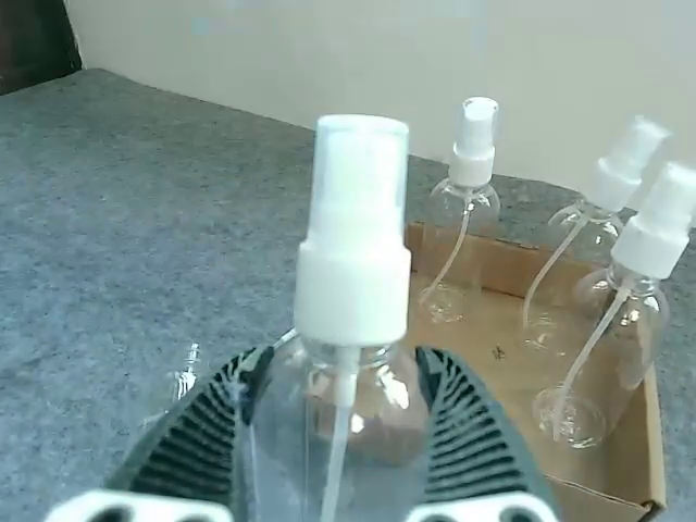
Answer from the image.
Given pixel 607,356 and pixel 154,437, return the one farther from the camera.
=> pixel 607,356
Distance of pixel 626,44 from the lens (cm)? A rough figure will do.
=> 37cm
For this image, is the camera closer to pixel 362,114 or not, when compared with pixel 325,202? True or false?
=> false
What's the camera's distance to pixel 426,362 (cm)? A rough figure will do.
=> 11cm
